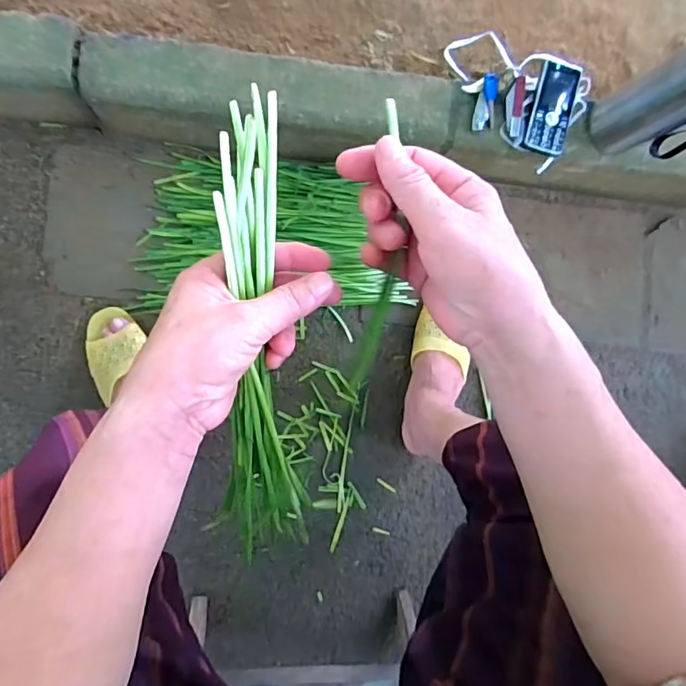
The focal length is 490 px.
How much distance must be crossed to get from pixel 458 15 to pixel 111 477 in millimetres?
820

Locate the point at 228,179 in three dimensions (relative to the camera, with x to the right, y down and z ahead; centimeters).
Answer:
(-6.3, -9.0, 26.2)

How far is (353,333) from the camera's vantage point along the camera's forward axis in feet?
2.582

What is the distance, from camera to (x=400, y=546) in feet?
2.615

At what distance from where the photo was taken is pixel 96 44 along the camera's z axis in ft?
2.022

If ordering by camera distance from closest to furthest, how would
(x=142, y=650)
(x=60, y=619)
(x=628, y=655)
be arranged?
(x=60, y=619) → (x=628, y=655) → (x=142, y=650)

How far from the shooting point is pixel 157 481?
0.816 feet

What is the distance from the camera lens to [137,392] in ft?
0.780

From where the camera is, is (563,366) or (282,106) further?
(282,106)

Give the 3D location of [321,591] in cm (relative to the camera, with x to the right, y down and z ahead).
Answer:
(-3.4, 39.1, 77.4)

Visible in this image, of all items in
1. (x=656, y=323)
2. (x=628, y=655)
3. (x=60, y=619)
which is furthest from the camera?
(x=656, y=323)

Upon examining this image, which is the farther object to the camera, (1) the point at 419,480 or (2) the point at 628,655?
(1) the point at 419,480

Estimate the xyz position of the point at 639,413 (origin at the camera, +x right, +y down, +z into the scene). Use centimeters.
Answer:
(50.8, 12.0, 85.8)

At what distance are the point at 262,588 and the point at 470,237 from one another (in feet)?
2.276

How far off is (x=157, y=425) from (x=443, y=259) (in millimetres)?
169

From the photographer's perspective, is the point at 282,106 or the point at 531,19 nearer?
the point at 282,106

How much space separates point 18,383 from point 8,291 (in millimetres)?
140

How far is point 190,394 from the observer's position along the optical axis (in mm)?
245

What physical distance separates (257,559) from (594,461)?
2.040 feet

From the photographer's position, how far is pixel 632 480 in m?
0.258

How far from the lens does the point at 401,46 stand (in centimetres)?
72.5

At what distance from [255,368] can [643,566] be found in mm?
235

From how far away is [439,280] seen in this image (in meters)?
0.265
